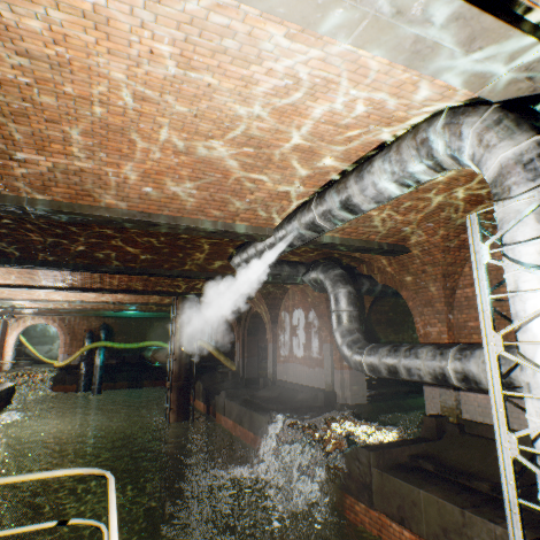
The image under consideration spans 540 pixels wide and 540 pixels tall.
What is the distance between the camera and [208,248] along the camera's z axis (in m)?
9.83

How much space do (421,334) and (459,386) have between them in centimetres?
414

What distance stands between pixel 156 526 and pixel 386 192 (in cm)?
1768

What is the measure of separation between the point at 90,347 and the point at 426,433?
1077 inches

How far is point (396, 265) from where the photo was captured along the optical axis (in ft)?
29.2

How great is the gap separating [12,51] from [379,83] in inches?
123

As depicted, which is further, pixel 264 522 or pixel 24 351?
pixel 24 351

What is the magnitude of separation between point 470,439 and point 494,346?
6133 mm

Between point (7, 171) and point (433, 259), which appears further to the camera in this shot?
point (433, 259)

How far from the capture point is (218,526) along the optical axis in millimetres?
14824

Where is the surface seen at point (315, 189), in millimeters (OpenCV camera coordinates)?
(742, -1317, 5799)

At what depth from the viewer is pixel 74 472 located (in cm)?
333

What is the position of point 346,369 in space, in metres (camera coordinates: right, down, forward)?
(2.55, 3.22, 12.20)

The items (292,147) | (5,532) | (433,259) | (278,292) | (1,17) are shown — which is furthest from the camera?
(278,292)

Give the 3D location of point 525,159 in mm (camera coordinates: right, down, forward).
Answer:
(1899, -827, 2592)

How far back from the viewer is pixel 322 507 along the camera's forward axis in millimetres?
8406

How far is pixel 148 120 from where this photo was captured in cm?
408

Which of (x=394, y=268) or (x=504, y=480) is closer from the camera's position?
(x=504, y=480)

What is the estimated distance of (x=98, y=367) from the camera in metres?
27.5

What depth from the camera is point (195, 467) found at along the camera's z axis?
2037 centimetres

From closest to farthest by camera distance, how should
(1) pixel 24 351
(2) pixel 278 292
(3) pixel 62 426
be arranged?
(2) pixel 278 292 < (3) pixel 62 426 < (1) pixel 24 351

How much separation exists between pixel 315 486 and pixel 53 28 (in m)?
10.3

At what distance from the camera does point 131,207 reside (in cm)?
592
